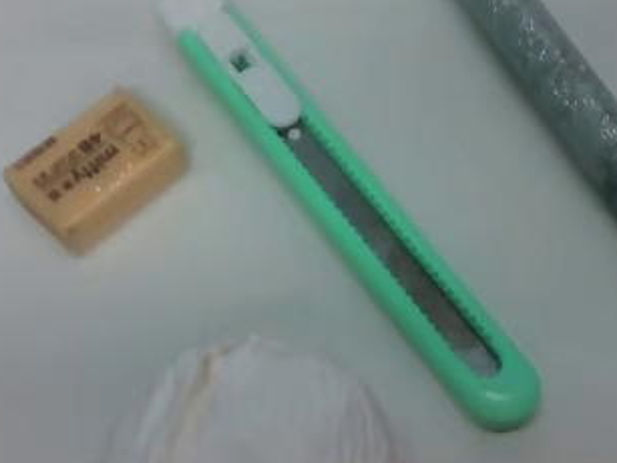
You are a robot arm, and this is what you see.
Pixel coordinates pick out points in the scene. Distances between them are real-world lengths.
> What is the Euclidean distance between the point at (525, 75) and the point at (61, 421)? Reply in plain English.
Just about 0.124 m.
> What is the distance between the camera and the point at (605, 57)? Reply in plain English.
Maybe 0.282 m.
> Which has the larger depth value, the point at (147, 37) or the point at (61, 421)? Reply in plain English.
The point at (147, 37) lies farther out.
